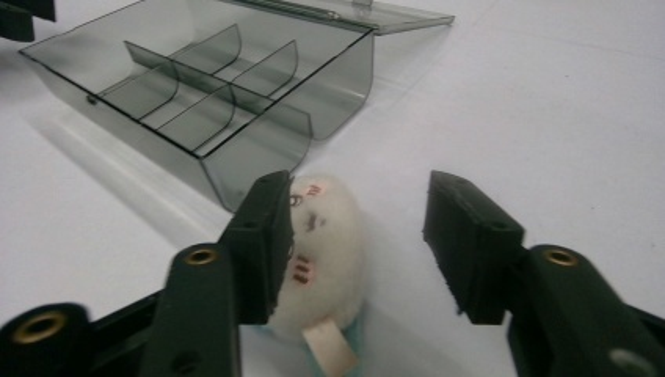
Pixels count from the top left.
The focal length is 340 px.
What distance is the box at [210, 95] from the camera at?
I'd estimate 9 inches.
What distance is the toy at [328, 236] from the camera at?
I'd estimate 5 inches.
What distance is the surface at [499, 66] from the camera at?
I'd estimate 9 inches.
What distance is the surface at [138, 203] from the camera at?
I'd estimate 7 inches.
What distance is the surface at [615, 150] from the camera at?
I'd estimate 7 inches.
What distance is the surface at [63, 230] from the camera at?
I'd estimate 7 inches.
what depth is the surface at [549, 107] at
Estimated at 8 inches.
What depth would a depth sensor at the camera report for the surface at [170, 73]?
Somewhere near 9 inches.
